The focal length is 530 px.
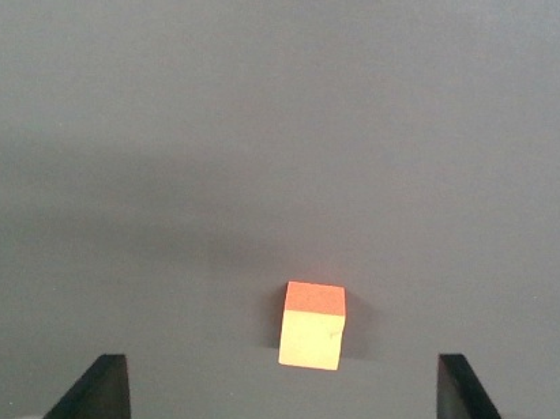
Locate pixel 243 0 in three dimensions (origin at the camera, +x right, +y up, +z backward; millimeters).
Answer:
(-34, 195, -484)

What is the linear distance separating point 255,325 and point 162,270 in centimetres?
11.9

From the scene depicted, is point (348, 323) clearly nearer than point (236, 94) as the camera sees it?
No

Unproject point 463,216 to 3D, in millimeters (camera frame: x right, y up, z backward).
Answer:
(189, -8, -533)

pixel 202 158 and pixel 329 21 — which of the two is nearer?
pixel 329 21

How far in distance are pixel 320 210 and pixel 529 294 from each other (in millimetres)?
244

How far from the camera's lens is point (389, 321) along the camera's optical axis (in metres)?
0.58

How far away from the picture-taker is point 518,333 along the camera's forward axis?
0.57 metres

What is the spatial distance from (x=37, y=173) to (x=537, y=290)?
541mm

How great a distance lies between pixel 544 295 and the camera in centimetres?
55.5

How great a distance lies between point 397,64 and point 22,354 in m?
0.53

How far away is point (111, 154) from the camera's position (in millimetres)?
542

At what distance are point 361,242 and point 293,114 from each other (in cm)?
15.1

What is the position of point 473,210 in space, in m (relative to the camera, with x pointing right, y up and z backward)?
(0.198, -0.001, -0.530)

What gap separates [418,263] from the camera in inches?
21.80

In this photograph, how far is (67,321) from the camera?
1.997 feet

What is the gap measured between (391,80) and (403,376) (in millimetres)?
331

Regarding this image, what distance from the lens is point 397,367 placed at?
596 mm

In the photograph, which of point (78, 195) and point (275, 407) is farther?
point (275, 407)

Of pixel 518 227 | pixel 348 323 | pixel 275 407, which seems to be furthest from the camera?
pixel 275 407

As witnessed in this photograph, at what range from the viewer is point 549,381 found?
0.59 meters

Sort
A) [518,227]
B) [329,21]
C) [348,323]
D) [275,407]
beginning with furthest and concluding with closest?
[275,407]
[348,323]
[518,227]
[329,21]

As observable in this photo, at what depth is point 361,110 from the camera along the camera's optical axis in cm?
50.7
